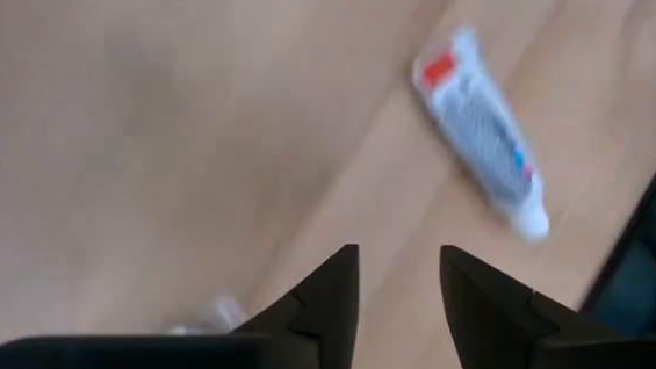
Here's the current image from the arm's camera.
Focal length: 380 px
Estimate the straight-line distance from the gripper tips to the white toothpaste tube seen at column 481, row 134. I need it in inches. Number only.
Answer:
3.1
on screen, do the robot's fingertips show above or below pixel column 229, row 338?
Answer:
above
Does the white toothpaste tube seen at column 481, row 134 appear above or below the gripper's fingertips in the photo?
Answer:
above
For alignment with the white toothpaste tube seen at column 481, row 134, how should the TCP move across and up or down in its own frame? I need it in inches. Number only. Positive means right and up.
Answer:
[1.5, 1.1]
